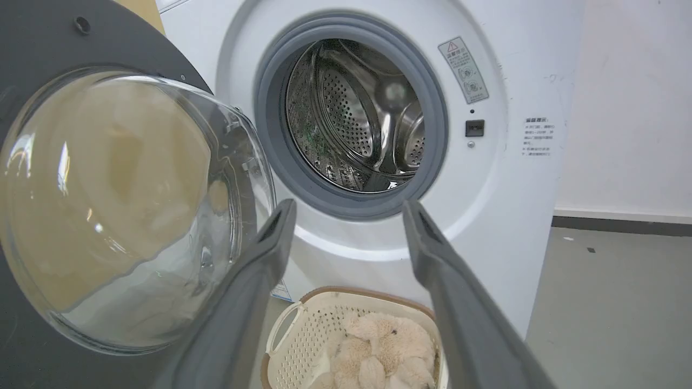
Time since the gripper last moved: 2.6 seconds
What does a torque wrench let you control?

How tightly a bolt is turned.

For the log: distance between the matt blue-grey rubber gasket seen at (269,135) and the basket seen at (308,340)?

0.437 metres.

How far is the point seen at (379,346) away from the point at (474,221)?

0.272 metres.

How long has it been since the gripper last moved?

It has been 2.6 seconds since the gripper last moved.

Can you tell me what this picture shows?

A gripper's two grey fingers point toward an open front-loading washing machine, with a basket holding something fluffy and cream-coloured below it.

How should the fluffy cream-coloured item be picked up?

Gently, with a soft, secure grip.

